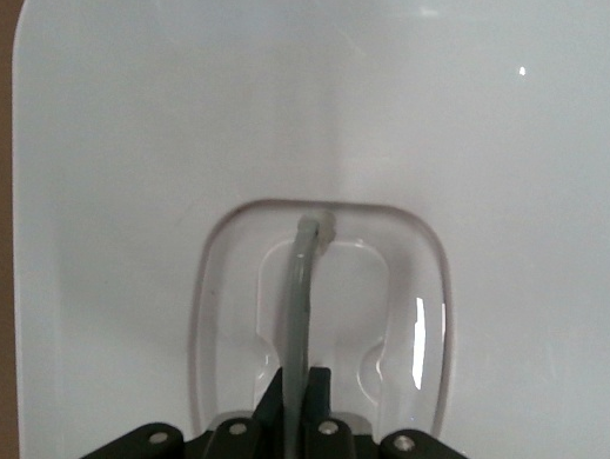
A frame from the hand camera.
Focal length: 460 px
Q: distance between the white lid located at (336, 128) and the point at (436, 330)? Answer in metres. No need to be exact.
Just about 0.08 m.
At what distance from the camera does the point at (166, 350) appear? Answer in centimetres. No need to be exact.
Roughly 17 cm.
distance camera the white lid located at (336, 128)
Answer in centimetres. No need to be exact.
16 cm, roughly.
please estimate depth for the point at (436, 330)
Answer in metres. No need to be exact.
I'd estimate 0.17 m.
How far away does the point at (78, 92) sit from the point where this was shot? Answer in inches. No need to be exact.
Around 6 in.
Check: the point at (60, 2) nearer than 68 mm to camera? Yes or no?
No
